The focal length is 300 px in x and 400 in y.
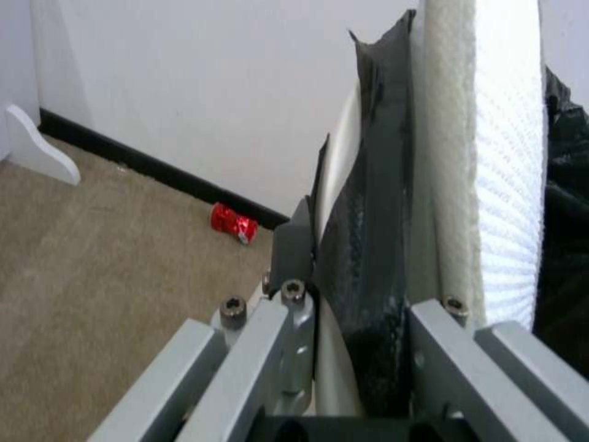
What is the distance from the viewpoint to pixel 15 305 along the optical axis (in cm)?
55.7

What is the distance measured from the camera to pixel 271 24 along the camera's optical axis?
689 millimetres

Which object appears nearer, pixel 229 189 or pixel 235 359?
pixel 235 359

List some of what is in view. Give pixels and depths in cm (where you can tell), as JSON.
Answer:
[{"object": "crushed red can", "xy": [234, 222], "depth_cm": 86.2}, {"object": "slipper", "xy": [491, 154]}]

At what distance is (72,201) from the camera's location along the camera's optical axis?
2.373ft

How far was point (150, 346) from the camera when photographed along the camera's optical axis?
0.618 metres

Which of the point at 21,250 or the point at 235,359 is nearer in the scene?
the point at 235,359

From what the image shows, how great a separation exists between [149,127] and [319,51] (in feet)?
1.546

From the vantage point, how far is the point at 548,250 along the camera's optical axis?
173 millimetres

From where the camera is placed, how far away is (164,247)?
29.96 inches

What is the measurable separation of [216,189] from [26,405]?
1.782 ft

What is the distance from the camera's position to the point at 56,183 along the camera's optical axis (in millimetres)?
728

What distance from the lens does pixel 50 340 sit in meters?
0.552

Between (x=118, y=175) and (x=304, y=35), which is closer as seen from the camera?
(x=304, y=35)

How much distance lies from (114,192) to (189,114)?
24.9 centimetres

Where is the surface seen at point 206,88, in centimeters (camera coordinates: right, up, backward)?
(-21.9, 24.7, -75.6)

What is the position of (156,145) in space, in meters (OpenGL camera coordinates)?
(-0.379, 0.155, -0.832)

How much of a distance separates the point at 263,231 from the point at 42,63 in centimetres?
63.3
